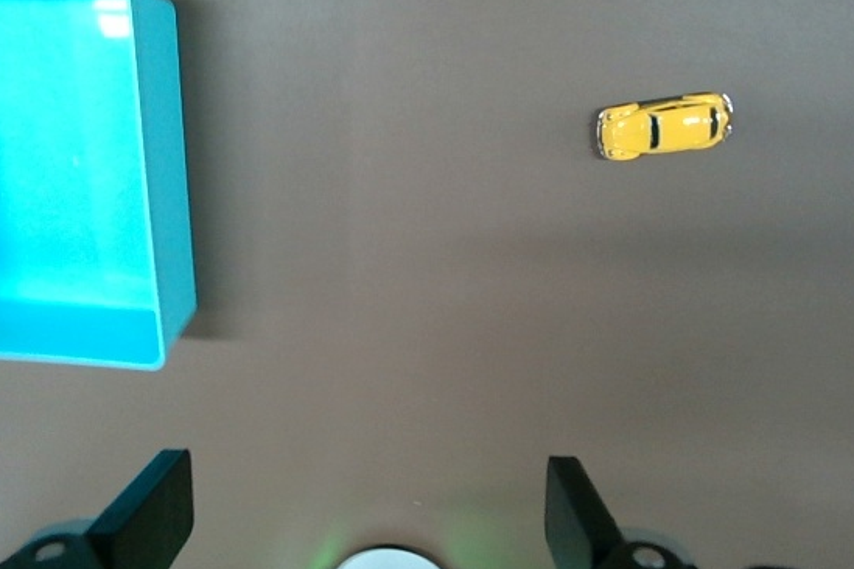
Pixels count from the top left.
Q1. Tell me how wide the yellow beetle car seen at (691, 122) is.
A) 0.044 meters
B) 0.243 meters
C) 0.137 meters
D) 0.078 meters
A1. A

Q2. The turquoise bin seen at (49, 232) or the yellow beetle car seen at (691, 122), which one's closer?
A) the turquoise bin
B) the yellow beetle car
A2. B

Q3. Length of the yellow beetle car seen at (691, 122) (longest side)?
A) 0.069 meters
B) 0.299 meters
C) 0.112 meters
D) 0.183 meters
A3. C

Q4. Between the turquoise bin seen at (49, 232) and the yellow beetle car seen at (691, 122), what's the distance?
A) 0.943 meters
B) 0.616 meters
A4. B

